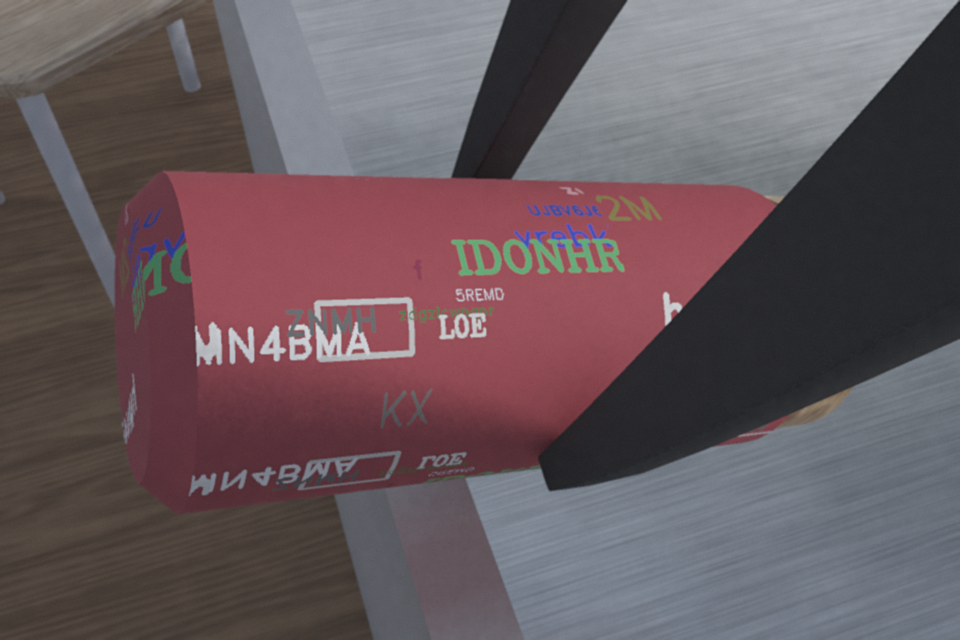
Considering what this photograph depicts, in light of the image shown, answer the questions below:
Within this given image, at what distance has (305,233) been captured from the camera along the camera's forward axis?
160 mm

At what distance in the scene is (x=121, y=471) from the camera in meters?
1.245

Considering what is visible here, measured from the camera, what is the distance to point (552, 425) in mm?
182

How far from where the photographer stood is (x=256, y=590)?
3.773ft

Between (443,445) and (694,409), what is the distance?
0.049m

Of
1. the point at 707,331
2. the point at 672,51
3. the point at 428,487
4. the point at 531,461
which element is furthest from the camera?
the point at 672,51

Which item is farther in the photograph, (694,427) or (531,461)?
(531,461)

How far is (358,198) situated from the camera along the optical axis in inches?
6.73

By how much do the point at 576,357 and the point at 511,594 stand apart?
0.214 m

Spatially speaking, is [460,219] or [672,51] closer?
[460,219]

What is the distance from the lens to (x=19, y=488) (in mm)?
1229

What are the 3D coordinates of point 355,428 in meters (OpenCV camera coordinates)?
(-0.021, 0.018, 0.162)

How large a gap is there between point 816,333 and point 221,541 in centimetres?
115.7

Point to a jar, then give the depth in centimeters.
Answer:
(391, 322), 16.1 centimeters

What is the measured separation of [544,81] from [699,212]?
0.141 ft

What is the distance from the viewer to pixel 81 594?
1146 mm

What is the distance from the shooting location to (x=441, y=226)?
0.172 m

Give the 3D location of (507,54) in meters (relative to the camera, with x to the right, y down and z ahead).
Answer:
(0.005, -0.052, 0.191)
